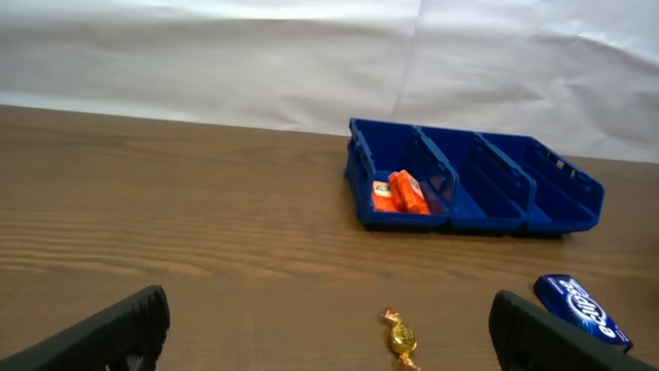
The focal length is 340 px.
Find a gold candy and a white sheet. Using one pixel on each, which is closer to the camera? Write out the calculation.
Gold candy: pixel (402, 335), depth ≈ 27.2 cm
White sheet: pixel (539, 68), depth ≈ 58.5 cm
Compare the depths: 27.2 < 58.5
Answer: gold candy
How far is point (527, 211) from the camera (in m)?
0.392
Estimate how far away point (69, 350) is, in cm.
6.7
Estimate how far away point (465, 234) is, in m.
0.415
